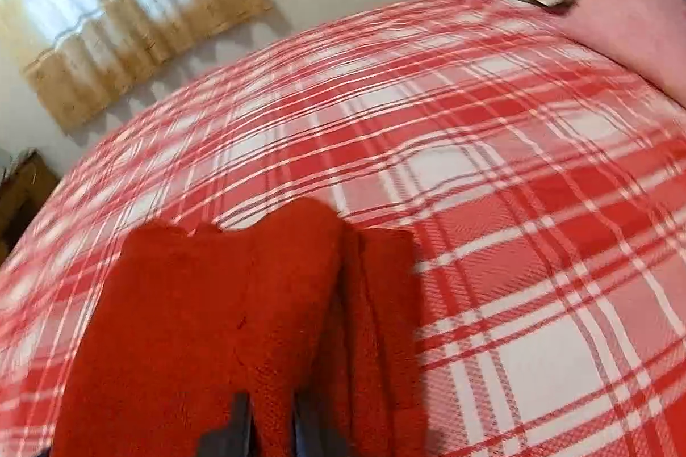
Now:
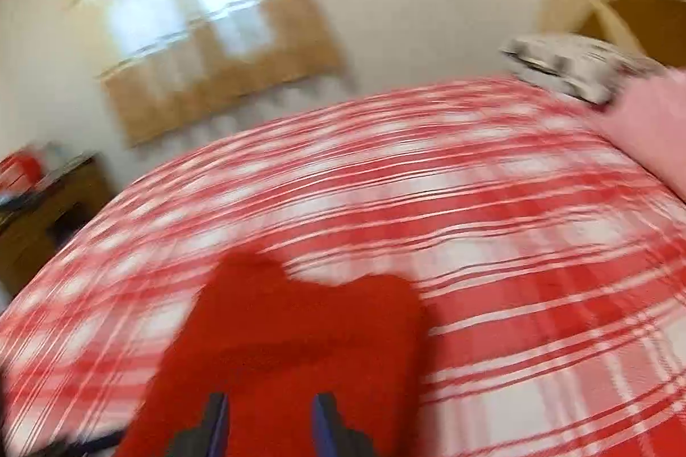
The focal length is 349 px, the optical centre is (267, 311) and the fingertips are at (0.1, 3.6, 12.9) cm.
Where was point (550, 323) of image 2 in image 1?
[567, 240]
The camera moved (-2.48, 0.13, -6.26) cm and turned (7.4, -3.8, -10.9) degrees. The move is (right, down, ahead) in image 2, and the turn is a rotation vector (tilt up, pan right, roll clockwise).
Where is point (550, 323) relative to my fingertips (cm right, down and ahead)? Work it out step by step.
Match in image 1: (567, 240)
Lens distortion: too large to triangulate
Estimated depth: about 19.4 cm
Right of the camera: about 20.8 cm
Down from the camera: about 0.9 cm
Offset = (right, down, depth) - fingertips = (20.8, 0.9, 19.4) - (0.1, 3.6, 12.9) = (20.7, -2.7, 6.5) cm
Would closing now pinch that exact spot? no
